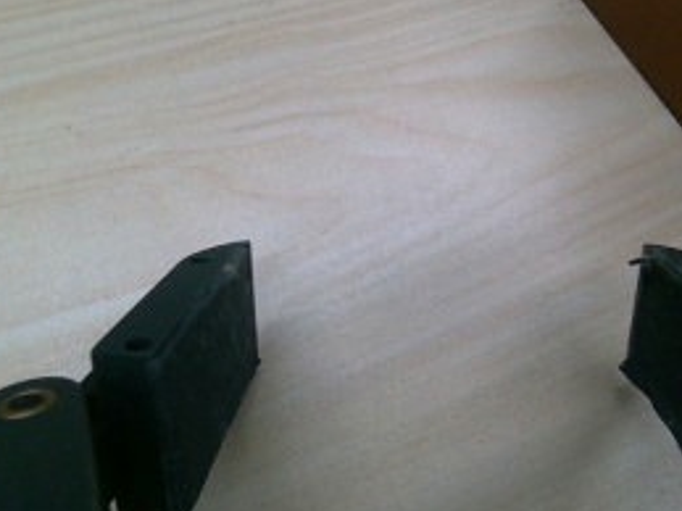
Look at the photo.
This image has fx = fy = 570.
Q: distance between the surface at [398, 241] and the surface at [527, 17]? Around 7.7 cm, point to point.
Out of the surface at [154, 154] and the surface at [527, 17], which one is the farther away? The surface at [527, 17] is the farther one.
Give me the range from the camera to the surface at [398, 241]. 11.6 cm, roughly.
